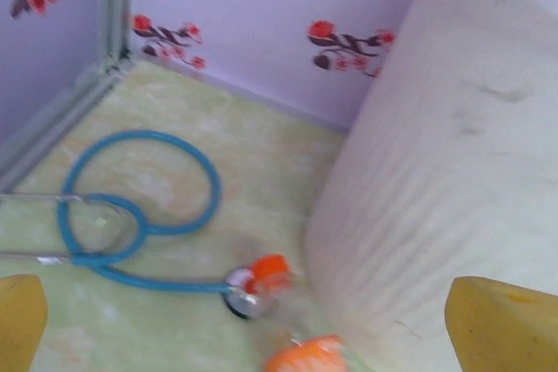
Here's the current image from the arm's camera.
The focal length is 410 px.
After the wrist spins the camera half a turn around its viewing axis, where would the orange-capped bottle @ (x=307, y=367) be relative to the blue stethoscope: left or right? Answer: left
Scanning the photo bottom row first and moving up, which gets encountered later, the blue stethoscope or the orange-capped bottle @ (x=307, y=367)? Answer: the blue stethoscope
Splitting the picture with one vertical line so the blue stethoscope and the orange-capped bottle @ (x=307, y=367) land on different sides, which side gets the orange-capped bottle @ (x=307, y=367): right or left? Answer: right
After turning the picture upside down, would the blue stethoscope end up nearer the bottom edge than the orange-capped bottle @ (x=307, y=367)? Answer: yes
